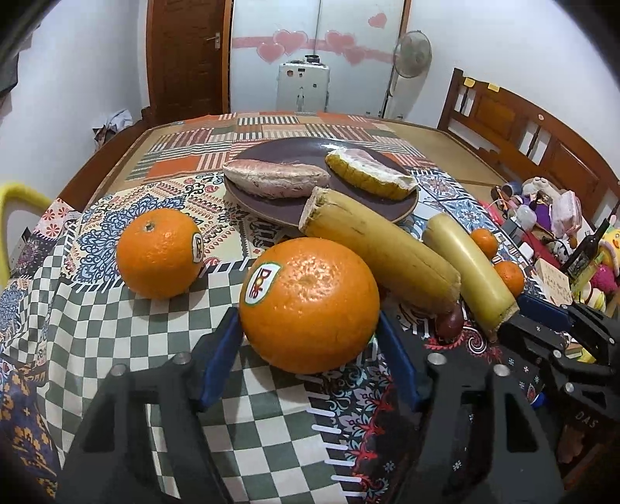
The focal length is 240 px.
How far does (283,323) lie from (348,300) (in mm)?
27

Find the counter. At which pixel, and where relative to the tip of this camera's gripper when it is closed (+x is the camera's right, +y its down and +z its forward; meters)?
(271, 407), offset (-0.020, 0.046, -0.029)

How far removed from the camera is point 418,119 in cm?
164.5

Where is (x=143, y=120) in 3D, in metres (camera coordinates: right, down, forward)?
(-0.857, -0.661, 0.858)

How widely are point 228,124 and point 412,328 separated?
111.1 centimetres

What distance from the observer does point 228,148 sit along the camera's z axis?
0.746 metres

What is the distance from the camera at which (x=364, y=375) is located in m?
0.117

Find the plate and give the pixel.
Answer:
[271, 209]

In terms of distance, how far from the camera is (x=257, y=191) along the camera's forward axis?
200 mm

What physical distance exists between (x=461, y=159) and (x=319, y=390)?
1.306 metres

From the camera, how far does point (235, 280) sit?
0.159 meters

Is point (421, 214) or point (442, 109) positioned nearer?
point (421, 214)

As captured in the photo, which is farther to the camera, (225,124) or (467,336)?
(225,124)

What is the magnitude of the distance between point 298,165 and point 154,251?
0.149 meters

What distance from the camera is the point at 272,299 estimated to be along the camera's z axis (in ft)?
0.299

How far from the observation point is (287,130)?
2.989 feet

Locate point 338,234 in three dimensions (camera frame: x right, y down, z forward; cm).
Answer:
(1.5, -0.8, 13.0)

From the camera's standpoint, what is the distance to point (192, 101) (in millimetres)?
1978

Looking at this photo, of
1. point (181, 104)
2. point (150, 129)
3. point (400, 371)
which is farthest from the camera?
point (181, 104)

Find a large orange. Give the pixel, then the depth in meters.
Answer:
[310,306], 0.089 meters
